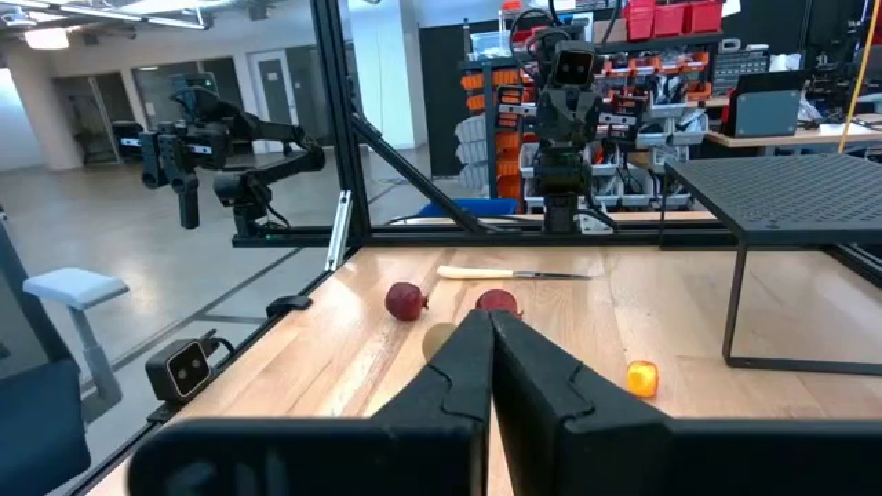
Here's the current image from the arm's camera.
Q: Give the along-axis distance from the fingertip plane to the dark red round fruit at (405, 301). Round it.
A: Close to 0.39 meters.
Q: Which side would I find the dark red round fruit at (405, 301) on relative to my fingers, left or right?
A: From what I can see, left.
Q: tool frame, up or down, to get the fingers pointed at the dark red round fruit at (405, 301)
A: Shift down.
